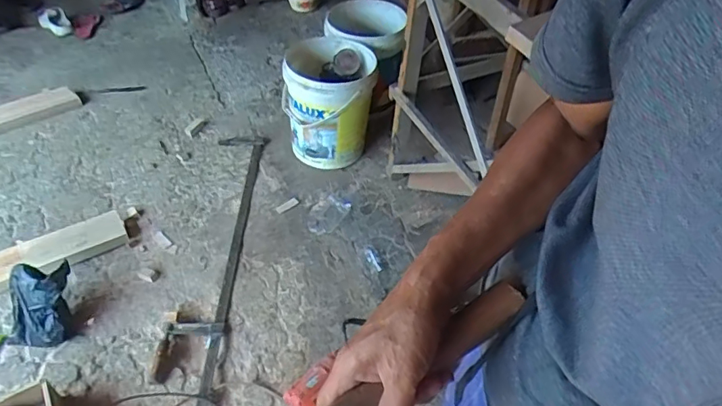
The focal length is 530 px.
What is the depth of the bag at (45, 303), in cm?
138.4
